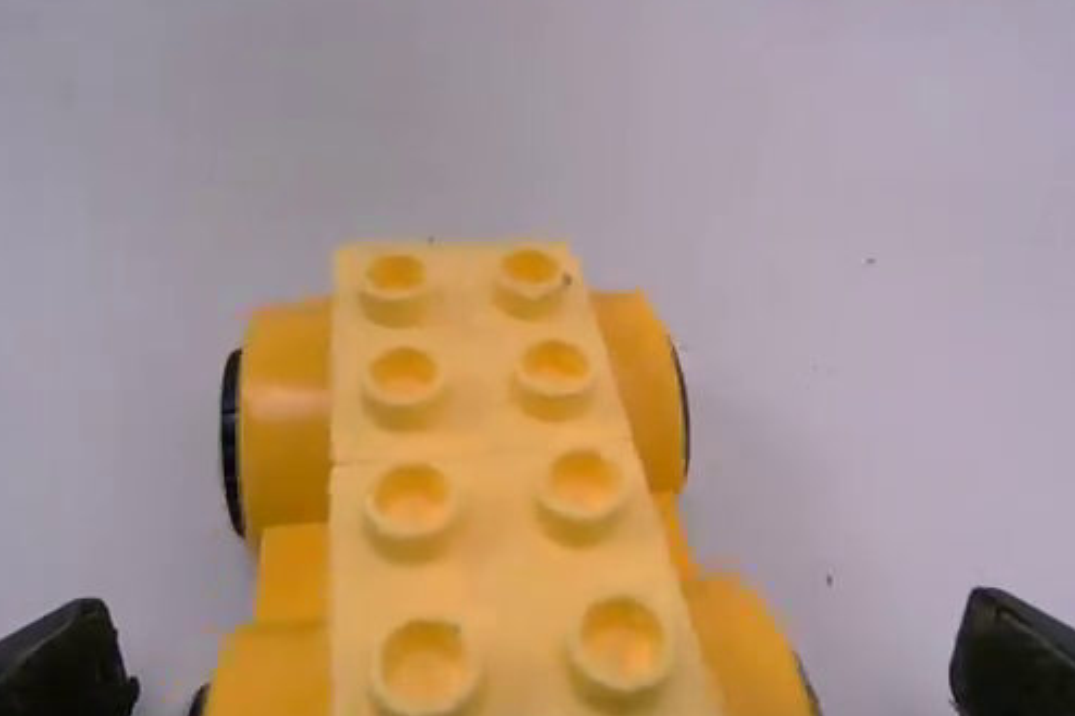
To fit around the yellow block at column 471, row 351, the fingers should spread 30mm.
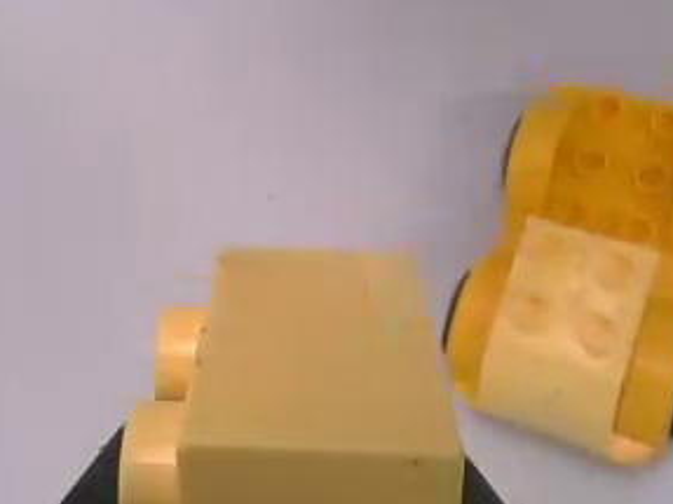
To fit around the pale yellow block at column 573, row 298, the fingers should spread 31mm.
